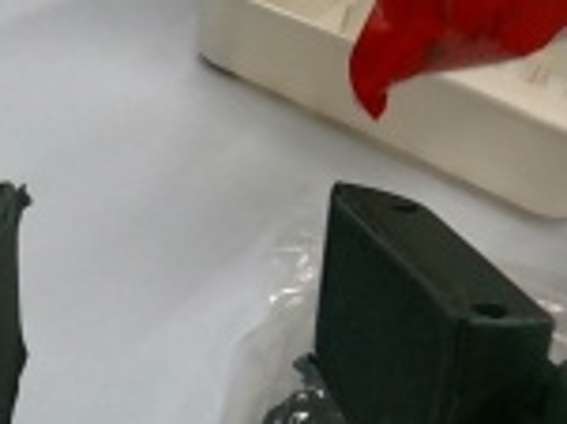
i need the depth for the spot at pixel x=527, y=328
Tell me briefly.
The distance between the lens and the spot at pixel x=527, y=328 is 83 mm.
is the spot at pixel x=212, y=305 behind the spot at pixel x=80, y=395 depth-wise
yes
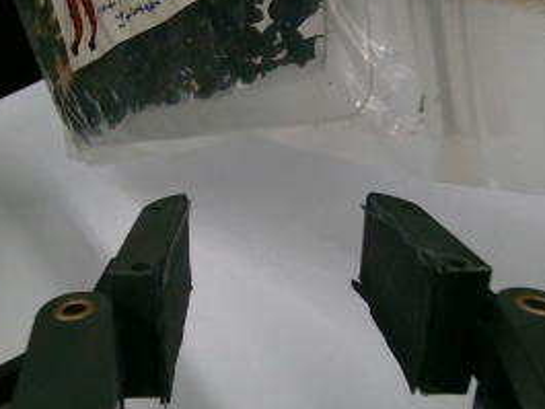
i need the depth for the spot at pixel x=305, y=157
Tell me briefly.
The distance between the lens and the spot at pixel x=305, y=157 is 314 mm.
is the spot at pixel x=87, y=301 behind the spot at pixel x=221, y=214 depth-wise
no
